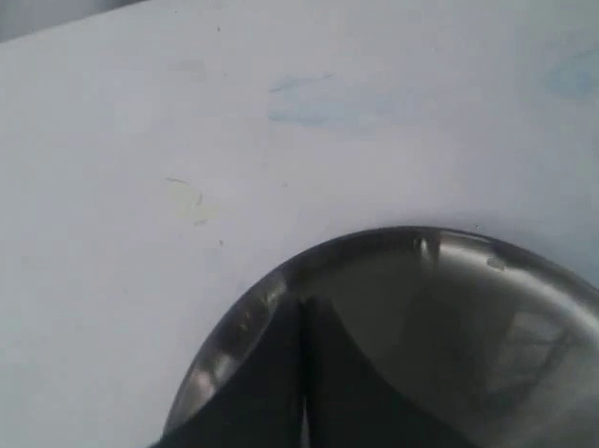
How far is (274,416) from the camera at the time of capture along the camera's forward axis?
0.227ft

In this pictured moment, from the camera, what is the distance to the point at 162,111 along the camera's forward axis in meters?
0.359

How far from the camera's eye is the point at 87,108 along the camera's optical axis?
0.360 m

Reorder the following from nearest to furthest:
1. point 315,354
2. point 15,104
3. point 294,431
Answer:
point 294,431 < point 315,354 < point 15,104

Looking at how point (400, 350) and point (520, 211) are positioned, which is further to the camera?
point (520, 211)

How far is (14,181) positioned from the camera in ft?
1.043

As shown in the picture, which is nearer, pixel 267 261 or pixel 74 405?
pixel 74 405

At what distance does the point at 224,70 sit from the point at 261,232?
6.47 inches

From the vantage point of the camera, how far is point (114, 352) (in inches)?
10.02

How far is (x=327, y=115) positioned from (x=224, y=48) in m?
0.120

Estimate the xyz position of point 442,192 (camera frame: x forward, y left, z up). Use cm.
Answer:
(32.0, -9.6, 2.1)

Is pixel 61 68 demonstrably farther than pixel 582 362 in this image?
Yes

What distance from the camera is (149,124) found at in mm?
351

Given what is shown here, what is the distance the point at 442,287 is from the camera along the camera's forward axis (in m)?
0.275

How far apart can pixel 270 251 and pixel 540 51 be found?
0.994 ft

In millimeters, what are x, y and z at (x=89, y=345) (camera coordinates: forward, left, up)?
(257, 112, -65)

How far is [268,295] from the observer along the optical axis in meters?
0.266

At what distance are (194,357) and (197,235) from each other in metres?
0.077

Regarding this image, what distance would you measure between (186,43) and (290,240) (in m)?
0.223

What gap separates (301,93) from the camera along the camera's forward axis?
1.224ft

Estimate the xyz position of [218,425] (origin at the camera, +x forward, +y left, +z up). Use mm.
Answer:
(67, 11, -28)

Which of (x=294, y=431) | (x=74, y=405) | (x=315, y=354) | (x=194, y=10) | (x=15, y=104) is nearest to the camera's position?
(x=294, y=431)

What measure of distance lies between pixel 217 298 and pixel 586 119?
1.003ft
